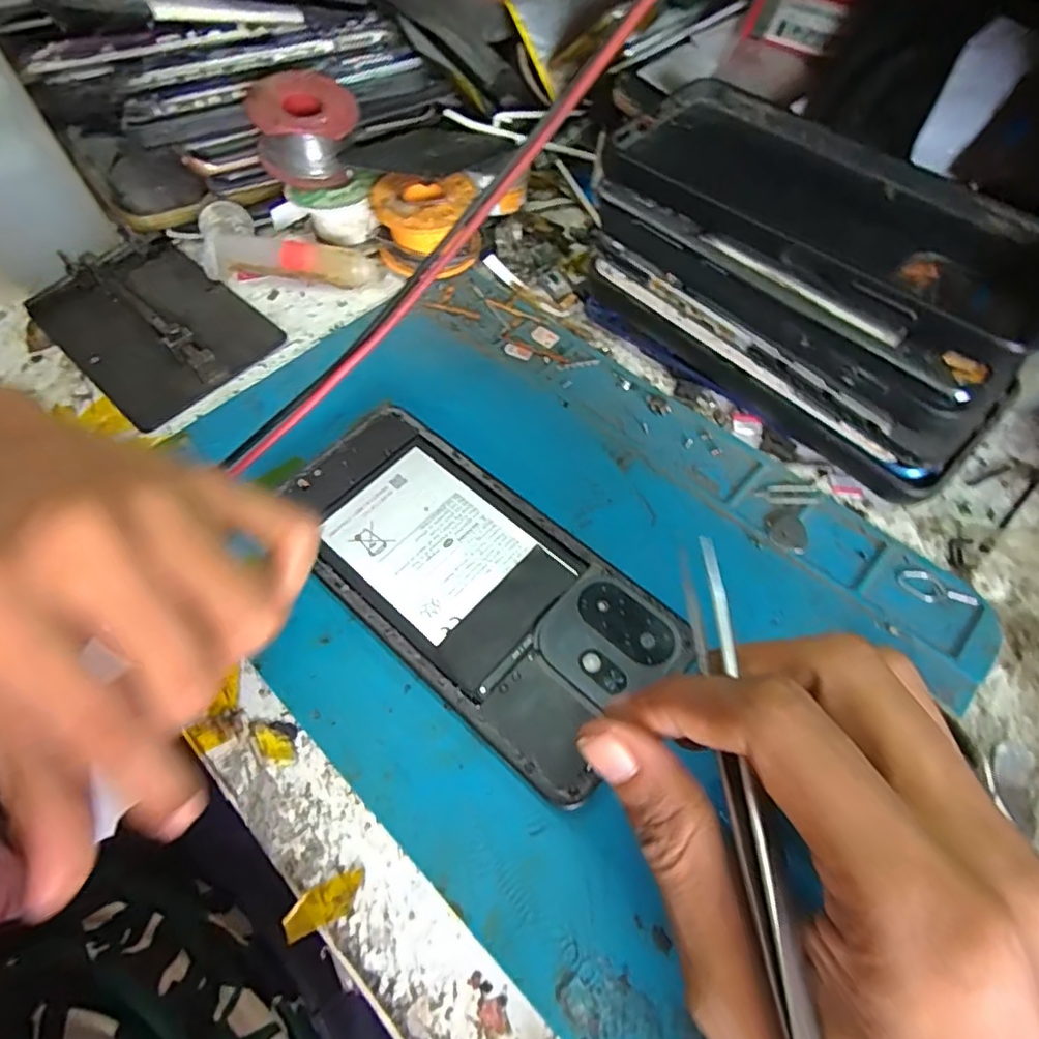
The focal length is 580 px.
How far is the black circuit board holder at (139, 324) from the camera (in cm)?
28.9
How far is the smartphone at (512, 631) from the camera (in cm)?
21.3
